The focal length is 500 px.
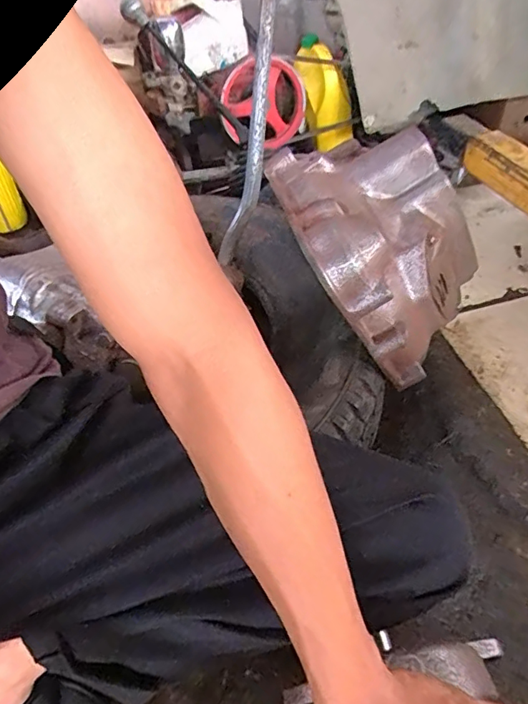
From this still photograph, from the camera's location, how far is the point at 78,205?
22.4cm

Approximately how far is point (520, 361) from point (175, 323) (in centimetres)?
73.6

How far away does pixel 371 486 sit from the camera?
41.3 cm

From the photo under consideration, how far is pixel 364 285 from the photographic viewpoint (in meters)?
0.528

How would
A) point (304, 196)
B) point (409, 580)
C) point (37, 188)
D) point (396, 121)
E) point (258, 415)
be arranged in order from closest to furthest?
1. point (37, 188)
2. point (258, 415)
3. point (409, 580)
4. point (304, 196)
5. point (396, 121)

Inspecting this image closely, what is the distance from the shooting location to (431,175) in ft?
1.904

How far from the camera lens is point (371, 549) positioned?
37.8 cm

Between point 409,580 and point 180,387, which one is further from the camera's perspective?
point 409,580

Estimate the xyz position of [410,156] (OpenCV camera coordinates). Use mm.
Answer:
(171, -226, 580)

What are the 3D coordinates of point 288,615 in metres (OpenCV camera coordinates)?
(0.014, 0.152, 0.287)

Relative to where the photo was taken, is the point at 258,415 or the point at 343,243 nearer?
the point at 258,415

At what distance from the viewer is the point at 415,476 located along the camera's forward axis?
1.386ft

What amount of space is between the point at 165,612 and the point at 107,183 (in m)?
0.314

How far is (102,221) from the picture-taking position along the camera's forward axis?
22.7cm

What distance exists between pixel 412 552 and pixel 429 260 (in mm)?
348

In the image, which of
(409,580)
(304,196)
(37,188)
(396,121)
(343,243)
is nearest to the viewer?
(37,188)

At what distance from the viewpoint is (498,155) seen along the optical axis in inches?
38.17

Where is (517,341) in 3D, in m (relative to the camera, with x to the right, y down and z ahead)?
(0.430, -0.017, 0.847)

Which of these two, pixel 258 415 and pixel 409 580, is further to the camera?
pixel 409 580

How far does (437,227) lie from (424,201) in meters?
0.036

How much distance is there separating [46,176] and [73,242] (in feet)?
0.098

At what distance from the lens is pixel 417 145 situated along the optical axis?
1.868 feet

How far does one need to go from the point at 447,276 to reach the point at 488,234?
1.725 feet
